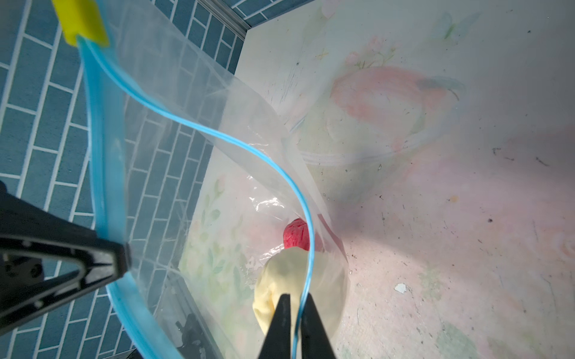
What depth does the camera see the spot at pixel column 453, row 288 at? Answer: 0.199 m
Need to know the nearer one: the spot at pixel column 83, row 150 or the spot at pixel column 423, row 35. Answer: the spot at pixel column 423, row 35
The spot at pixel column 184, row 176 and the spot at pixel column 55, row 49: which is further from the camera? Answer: the spot at pixel column 184, row 176
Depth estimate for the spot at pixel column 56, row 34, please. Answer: 0.398 m
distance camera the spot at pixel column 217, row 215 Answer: 0.529 m
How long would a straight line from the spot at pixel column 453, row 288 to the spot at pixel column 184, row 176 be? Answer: 0.644 m
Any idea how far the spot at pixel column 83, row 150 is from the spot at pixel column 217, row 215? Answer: 0.324 m
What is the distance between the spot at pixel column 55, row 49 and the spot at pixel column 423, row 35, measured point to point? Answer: 0.653 m
